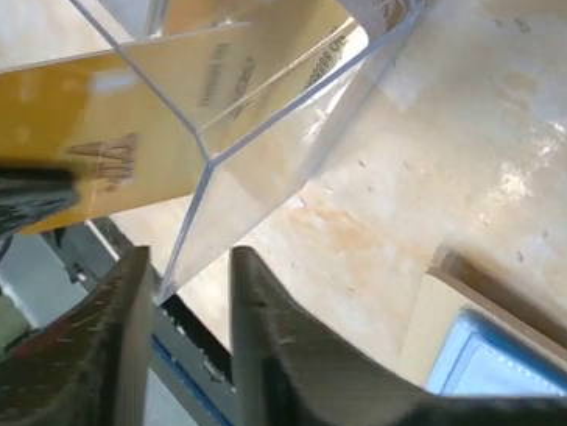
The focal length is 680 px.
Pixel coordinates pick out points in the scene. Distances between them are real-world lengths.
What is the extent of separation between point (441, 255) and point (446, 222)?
0.044 ft

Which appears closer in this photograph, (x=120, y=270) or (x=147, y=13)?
(x=120, y=270)

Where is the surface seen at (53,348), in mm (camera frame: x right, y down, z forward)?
(-30, 18, 88)

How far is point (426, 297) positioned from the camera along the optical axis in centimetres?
19.5

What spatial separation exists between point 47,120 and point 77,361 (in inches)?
2.60

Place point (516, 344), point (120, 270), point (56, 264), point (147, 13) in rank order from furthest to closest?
point (56, 264) > point (147, 13) > point (516, 344) > point (120, 270)

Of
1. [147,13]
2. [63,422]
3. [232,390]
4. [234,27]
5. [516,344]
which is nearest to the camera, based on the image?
[63,422]

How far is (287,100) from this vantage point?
0.530ft

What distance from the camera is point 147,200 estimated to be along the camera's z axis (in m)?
0.181

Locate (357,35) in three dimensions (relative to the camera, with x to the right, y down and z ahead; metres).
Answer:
(0.015, -0.037, 0.141)

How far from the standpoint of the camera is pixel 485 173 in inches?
6.34

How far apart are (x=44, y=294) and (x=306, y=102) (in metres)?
0.648

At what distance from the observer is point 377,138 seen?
0.593 feet

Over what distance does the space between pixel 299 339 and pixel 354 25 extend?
74mm

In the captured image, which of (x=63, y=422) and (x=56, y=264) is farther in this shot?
(x=56, y=264)

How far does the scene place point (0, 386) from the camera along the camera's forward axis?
7.3 centimetres

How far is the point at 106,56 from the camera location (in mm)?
126

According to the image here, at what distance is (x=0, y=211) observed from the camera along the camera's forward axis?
0.472 ft

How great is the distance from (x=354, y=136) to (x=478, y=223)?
40 millimetres

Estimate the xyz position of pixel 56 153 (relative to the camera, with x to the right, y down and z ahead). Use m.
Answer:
(-0.050, -0.013, 0.144)

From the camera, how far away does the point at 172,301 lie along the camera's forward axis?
1.350 feet

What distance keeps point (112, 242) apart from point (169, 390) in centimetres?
15.0

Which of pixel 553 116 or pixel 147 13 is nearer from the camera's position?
pixel 553 116
